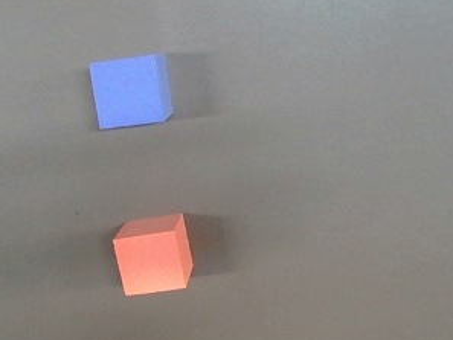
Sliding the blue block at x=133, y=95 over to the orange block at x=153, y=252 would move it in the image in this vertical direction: down.
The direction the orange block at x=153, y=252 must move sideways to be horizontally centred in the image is right.
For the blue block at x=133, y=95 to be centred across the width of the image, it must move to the right.
